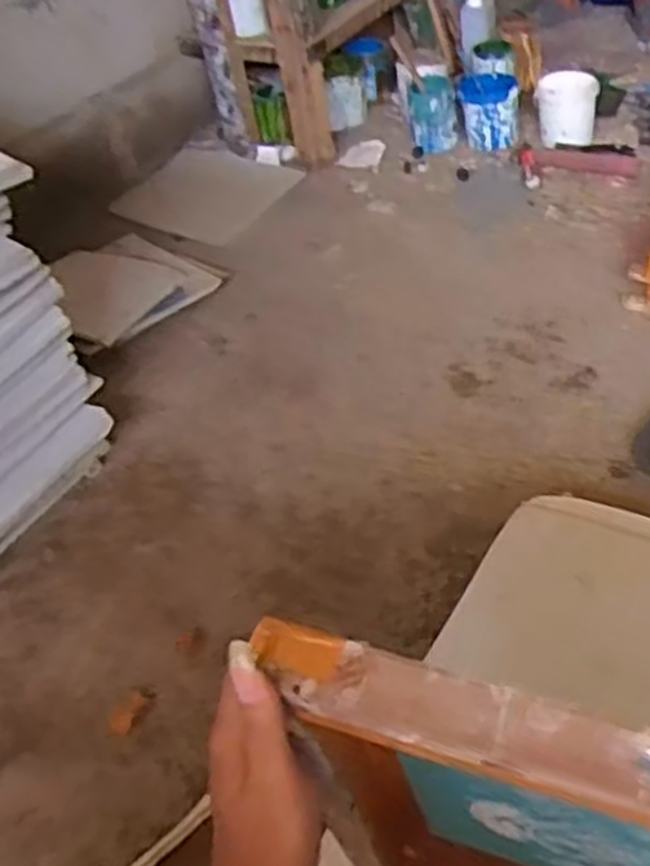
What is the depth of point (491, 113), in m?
1.624
